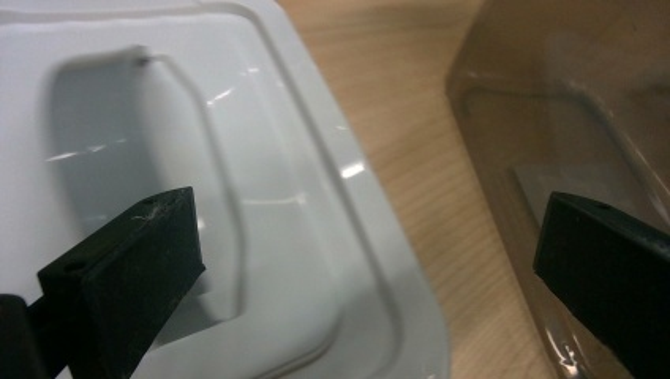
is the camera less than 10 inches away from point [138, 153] yep
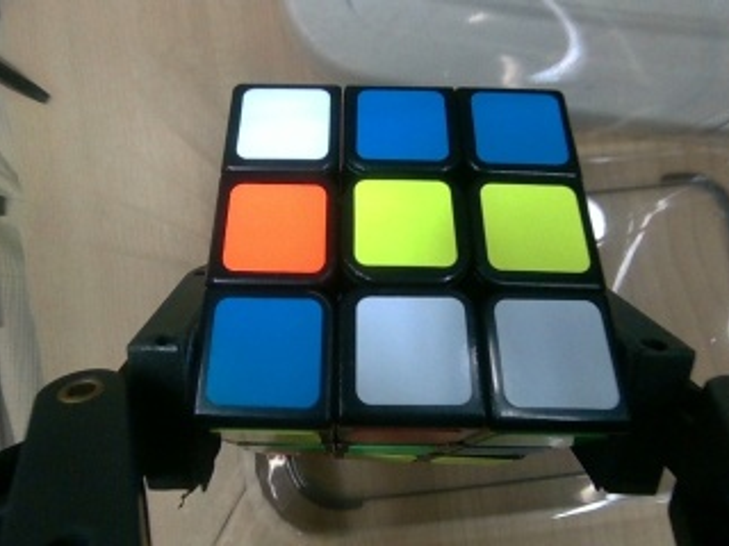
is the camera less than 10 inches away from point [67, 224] yep
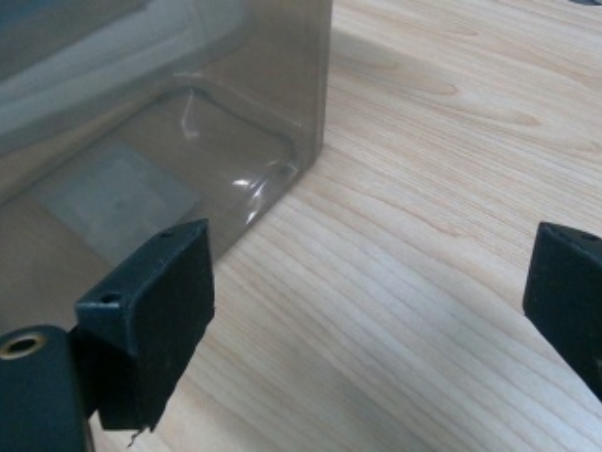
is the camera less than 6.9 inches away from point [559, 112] nope
